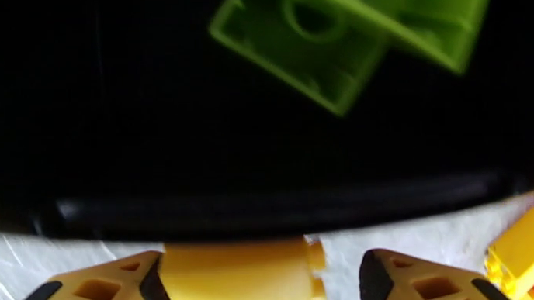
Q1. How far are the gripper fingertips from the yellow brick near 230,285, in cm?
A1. 2.2 cm

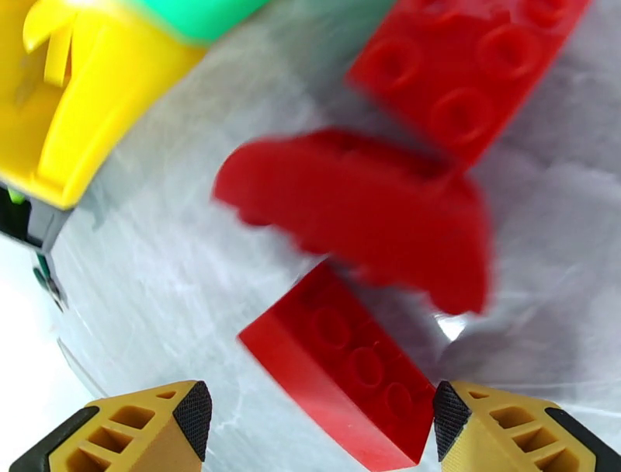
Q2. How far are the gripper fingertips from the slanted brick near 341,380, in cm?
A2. 1.7 cm

